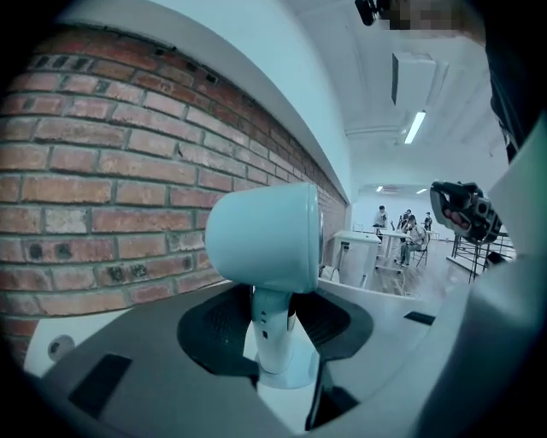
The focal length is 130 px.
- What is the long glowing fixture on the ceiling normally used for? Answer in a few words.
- Lighting the room
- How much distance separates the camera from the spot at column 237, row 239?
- 0.067 meters
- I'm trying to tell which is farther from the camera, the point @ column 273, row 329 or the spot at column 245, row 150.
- the spot at column 245, row 150
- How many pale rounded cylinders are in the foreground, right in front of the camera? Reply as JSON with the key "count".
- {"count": 1}
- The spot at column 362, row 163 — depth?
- 3.022 meters
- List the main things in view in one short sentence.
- There is a brick wall, a pale rounded cylinder on a stand, white tables, some people in the background and a ceiling light.
